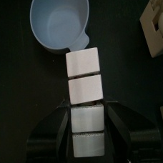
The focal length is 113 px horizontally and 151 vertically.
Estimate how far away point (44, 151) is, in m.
0.070
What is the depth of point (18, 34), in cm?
27.9
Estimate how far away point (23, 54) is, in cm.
26.9
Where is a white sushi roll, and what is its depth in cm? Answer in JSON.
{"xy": [84, 86], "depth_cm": 11.3}
